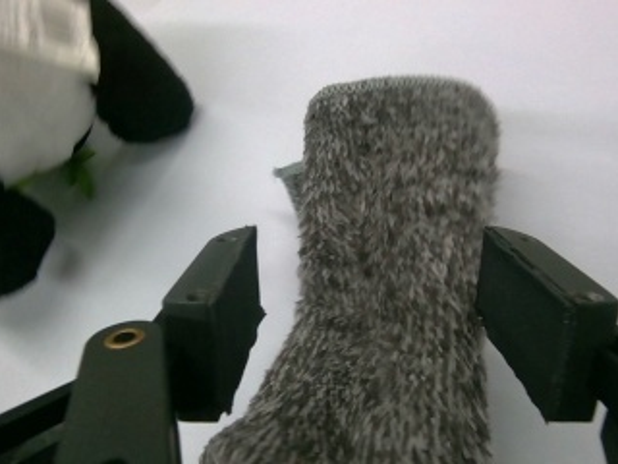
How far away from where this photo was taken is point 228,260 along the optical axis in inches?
3.35

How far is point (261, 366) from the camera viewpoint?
0.172m

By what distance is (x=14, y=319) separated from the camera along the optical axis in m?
0.234

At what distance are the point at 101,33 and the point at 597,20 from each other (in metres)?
0.235

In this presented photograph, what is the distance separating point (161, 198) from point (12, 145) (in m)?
0.069

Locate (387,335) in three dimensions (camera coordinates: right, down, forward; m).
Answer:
(0.019, 0.025, 0.099)

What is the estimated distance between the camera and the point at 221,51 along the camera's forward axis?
276 millimetres

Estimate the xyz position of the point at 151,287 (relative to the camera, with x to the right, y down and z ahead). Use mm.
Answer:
(-76, 27, 209)

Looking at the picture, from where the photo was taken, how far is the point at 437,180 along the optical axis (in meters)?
0.137

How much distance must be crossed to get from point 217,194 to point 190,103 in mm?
66

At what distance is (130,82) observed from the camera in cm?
22.2

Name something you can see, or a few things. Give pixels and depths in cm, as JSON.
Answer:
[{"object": "sock", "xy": [394, 240], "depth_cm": 12.7}]

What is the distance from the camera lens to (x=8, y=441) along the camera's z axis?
0.064 metres

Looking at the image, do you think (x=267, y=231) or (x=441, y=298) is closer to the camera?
(x=441, y=298)

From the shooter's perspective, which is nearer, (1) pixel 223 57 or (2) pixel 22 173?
(2) pixel 22 173

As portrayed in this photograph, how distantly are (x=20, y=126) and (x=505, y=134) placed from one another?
8.23 inches

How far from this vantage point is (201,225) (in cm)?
21.5

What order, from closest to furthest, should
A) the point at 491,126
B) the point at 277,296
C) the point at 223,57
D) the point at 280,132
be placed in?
1. the point at 491,126
2. the point at 277,296
3. the point at 280,132
4. the point at 223,57
